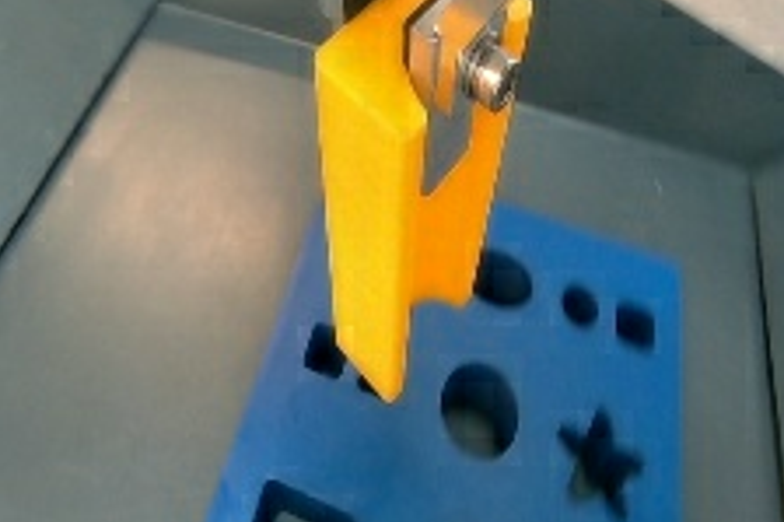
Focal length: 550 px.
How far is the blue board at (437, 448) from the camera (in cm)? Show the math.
Real size: about 23.6 cm
Edge pixels: (236, 448), (680, 448)
Size in pixels = 680 - 236 = 444 px
Distance from the camera = focal length * real size / size in pixels = 550 * 23.6 / 444 = 29.2 cm
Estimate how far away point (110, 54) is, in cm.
47.6
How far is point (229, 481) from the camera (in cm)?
28.0
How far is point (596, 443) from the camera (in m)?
0.306
